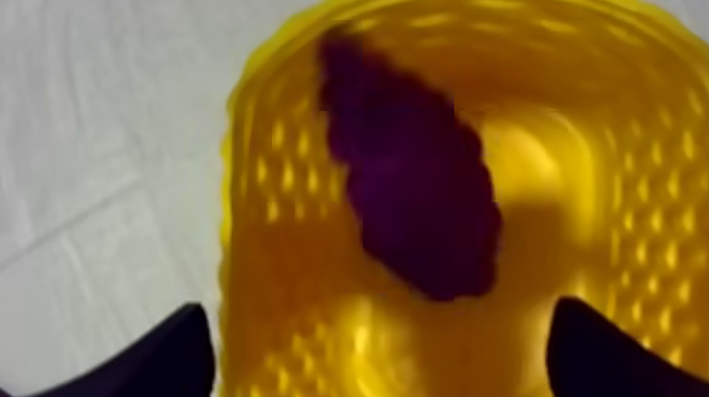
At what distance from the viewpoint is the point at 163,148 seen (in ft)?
0.98

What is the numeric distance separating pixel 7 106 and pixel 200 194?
0.546 ft

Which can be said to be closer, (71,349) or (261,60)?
(261,60)

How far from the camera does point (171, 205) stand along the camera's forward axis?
0.30 m

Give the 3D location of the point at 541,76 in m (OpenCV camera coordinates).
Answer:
(0.079, -0.052, 0.222)

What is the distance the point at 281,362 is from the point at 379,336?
6.3cm

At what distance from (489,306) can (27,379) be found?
30.6cm

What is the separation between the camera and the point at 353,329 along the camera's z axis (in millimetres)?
251

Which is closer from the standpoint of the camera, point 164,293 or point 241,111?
point 241,111

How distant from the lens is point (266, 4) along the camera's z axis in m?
0.29

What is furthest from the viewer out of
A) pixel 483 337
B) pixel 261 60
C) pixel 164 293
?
pixel 164 293

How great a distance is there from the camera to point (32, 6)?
31.8 centimetres

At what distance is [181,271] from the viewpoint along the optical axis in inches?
11.63

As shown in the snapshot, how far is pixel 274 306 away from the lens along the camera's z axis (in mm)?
206

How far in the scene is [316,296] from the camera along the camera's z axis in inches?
9.05

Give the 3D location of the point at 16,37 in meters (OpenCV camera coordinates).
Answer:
(-0.236, -0.110, 0.320)

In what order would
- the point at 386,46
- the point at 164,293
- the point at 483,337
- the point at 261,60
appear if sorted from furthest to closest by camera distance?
1. the point at 164,293
2. the point at 483,337
3. the point at 386,46
4. the point at 261,60

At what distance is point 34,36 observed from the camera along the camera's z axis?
0.32 metres

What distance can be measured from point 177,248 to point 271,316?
0.12 m

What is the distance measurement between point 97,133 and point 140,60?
0.05 meters

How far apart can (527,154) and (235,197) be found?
144 mm

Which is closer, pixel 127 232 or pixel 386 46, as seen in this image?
pixel 386 46

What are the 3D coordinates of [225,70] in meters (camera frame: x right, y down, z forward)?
(-0.071, -0.069, 0.291)
